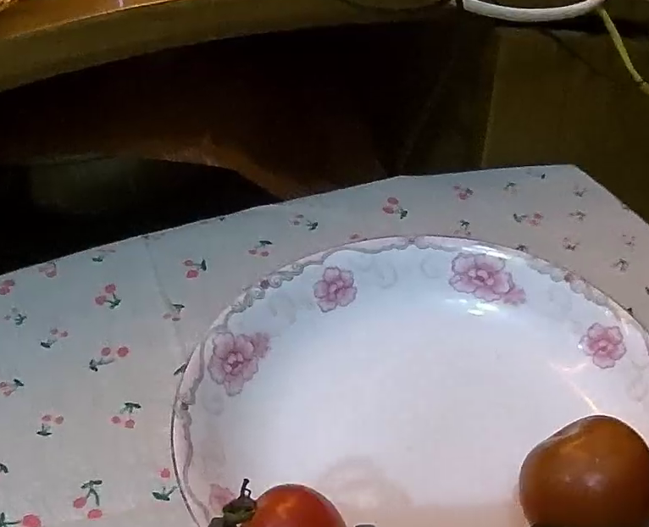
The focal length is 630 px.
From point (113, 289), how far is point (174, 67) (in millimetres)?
173

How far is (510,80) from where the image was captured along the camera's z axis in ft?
1.21

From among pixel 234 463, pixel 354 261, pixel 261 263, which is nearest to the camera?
pixel 234 463

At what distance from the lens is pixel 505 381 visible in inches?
9.45

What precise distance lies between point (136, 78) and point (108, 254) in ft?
0.43

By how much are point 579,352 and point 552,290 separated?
0.03m

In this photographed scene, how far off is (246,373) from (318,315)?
0.04 meters

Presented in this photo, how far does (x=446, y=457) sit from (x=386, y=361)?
0.05 meters

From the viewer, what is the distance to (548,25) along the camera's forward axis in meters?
0.35

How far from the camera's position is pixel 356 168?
1.436 ft

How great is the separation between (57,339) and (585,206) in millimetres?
303

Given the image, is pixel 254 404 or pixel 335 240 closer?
pixel 254 404

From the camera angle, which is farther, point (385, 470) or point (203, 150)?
point (203, 150)

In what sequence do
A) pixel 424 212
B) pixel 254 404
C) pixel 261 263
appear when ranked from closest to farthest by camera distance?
pixel 254 404, pixel 261 263, pixel 424 212

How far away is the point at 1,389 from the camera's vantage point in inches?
9.79

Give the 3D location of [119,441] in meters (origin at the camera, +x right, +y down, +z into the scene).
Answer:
(-0.079, 0.067, 0.227)

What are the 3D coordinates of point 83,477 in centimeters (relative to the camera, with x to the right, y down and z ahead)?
(-9.0, 7.7, 21.3)

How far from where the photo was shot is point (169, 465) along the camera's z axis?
21.9cm

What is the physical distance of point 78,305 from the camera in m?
0.29

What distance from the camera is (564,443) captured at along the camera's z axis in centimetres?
16.6

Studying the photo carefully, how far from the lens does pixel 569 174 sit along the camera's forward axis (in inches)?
15.48

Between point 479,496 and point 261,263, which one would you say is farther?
point 261,263

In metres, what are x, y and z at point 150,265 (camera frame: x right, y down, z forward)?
(-0.089, 0.000, 0.316)
